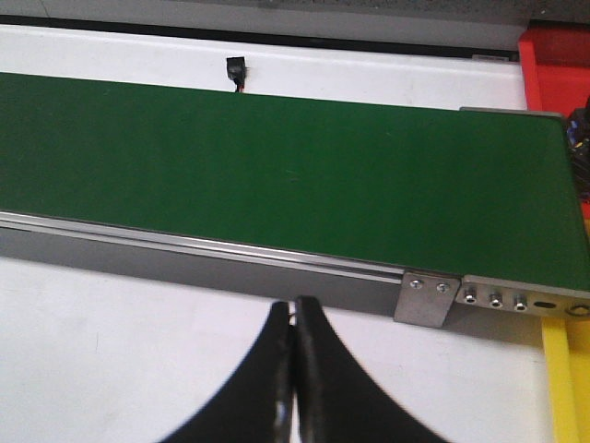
Operator: For the log: distance between the surface at (300, 237) and the surface at (427, 131), in centimeters? A rough figure will do.
Robot: 14
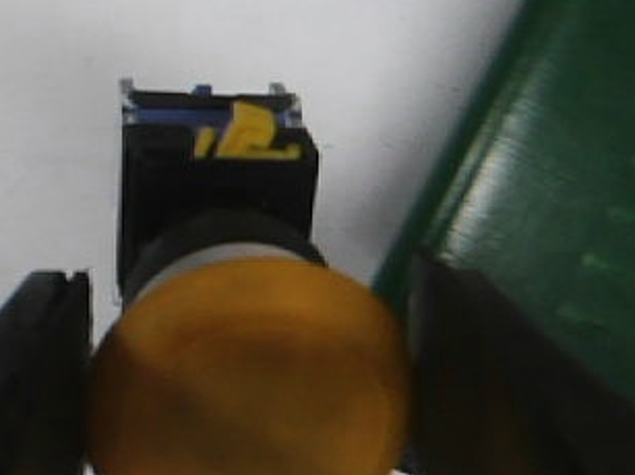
Operator: For the log: distance between the surface at (110, 135) and the surface at (300, 36), in centimeters? A rough figure will do.
Robot: 7
